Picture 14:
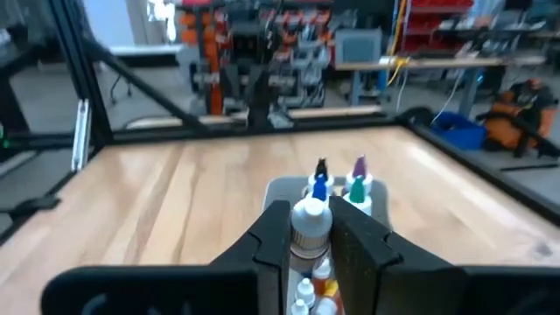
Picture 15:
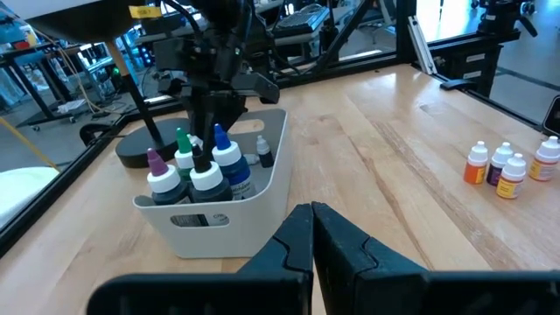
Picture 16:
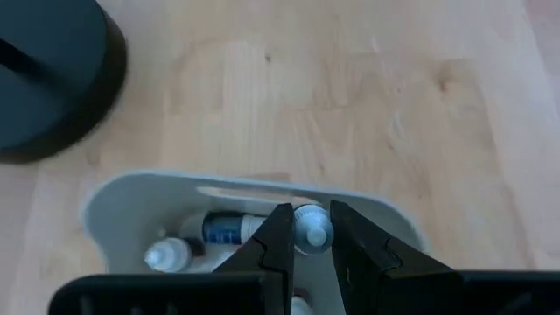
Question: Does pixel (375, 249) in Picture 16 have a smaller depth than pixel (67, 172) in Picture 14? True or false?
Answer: true

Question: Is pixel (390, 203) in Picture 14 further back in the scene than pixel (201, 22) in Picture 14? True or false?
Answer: false

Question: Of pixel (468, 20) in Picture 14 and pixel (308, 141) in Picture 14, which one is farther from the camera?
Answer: pixel (468, 20) in Picture 14

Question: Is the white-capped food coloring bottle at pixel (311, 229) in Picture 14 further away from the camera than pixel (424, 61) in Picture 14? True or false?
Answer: false

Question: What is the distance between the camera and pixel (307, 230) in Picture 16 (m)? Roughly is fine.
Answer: 0.1

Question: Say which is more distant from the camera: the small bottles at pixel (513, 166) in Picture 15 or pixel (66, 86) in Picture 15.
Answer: pixel (66, 86) in Picture 15

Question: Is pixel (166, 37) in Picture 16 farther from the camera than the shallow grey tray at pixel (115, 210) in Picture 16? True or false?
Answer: true

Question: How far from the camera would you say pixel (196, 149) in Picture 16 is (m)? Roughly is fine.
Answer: 0.2

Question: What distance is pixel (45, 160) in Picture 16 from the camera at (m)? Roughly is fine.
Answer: 0.2

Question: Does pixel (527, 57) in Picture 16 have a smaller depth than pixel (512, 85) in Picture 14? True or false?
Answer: true

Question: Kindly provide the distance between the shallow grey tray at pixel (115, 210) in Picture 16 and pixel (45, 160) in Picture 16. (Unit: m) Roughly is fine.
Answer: 0.1

